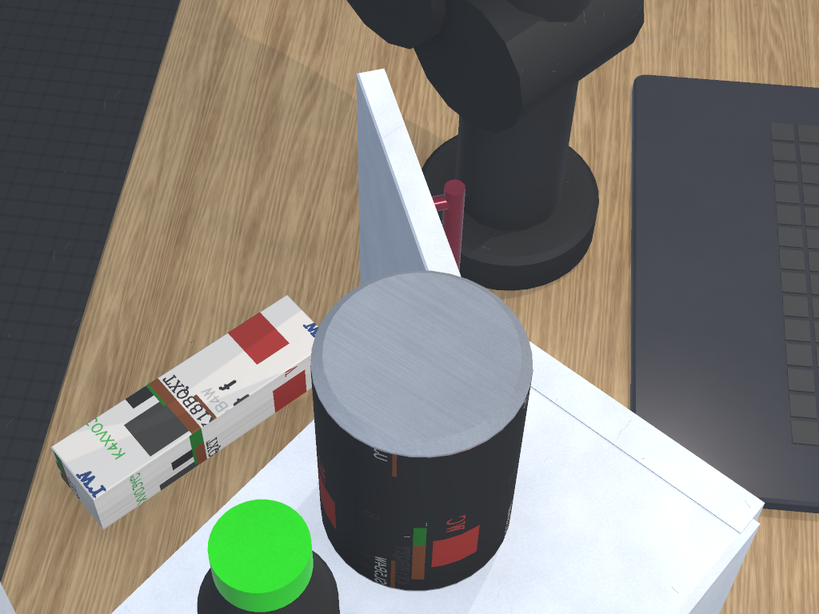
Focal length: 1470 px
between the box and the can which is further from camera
the box

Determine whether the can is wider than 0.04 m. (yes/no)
yes

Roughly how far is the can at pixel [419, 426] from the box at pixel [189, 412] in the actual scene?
0.420 m

